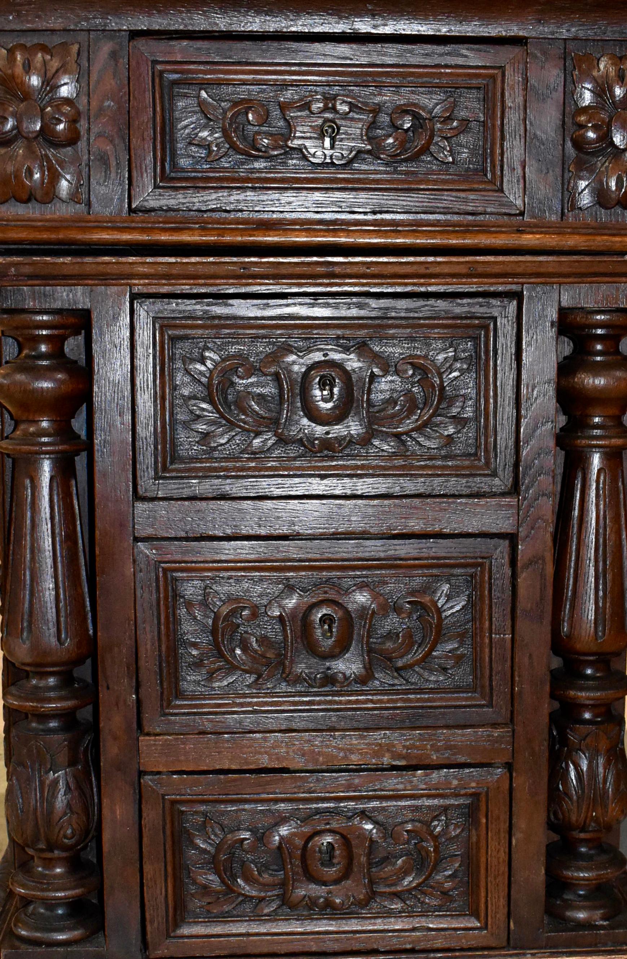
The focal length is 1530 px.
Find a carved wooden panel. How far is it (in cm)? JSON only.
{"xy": [327, 128], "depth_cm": 117.6}
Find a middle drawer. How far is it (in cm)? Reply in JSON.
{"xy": [324, 635], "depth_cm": 121.8}
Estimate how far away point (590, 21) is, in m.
1.178
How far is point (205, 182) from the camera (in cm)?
117.6
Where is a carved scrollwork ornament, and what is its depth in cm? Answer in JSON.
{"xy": [327, 400], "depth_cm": 119.7}
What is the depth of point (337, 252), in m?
1.182
